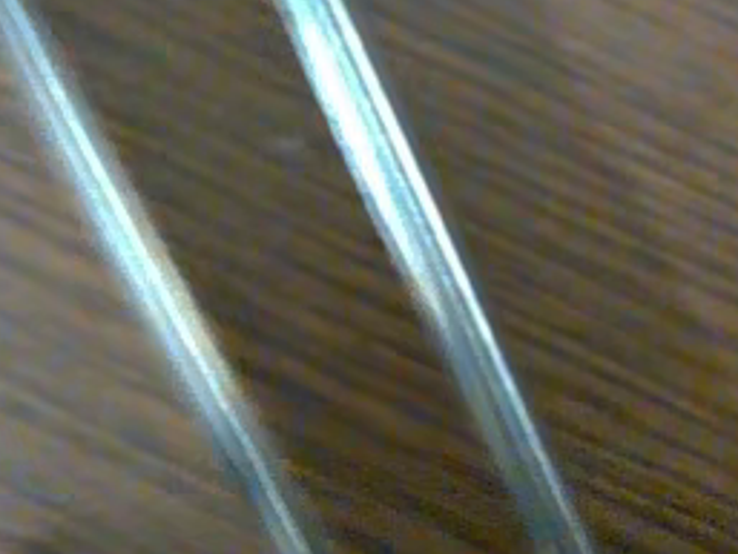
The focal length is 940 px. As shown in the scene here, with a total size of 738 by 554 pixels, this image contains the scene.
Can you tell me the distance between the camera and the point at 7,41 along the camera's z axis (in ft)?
0.34

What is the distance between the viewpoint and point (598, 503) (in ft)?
0.33

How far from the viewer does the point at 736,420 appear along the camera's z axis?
103mm

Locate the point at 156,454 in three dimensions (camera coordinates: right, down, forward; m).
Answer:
(-0.023, 0.019, 0.101)

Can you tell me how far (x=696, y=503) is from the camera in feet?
0.33

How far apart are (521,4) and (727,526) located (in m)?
0.06

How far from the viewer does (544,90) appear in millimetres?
106

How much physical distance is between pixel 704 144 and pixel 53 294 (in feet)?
0.25

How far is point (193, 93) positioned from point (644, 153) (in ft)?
0.17

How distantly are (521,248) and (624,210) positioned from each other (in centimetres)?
1.3

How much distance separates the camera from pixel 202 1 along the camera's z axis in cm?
10.5

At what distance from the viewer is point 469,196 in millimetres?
104

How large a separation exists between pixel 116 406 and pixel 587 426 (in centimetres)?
5.1

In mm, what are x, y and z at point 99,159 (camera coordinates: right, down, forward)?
(-30, -13, 103)

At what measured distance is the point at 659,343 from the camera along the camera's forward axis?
0.10 m

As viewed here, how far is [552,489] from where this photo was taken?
101 millimetres

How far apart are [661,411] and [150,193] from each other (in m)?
0.06

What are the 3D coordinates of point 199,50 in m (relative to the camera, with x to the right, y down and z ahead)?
(-0.019, -0.026, 0.104)
